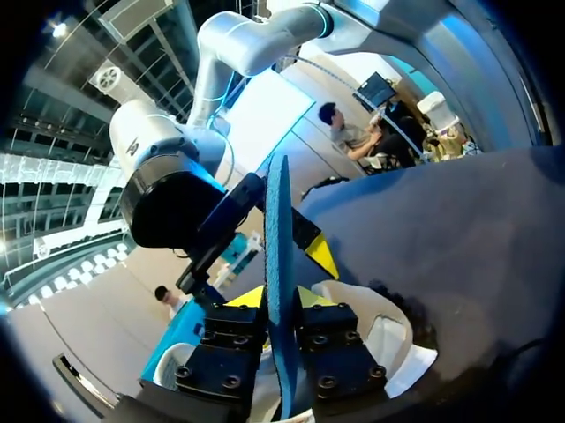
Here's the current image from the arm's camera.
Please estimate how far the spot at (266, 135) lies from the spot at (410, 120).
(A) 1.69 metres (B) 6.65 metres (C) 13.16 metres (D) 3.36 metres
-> A
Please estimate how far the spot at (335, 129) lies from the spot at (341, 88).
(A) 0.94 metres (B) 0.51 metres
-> A
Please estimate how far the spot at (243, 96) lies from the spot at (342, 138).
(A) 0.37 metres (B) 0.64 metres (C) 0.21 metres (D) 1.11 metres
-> D
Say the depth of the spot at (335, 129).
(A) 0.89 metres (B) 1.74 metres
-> B
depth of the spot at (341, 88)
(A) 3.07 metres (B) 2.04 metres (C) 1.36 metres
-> B
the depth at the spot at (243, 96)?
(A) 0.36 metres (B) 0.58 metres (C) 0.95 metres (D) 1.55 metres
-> D
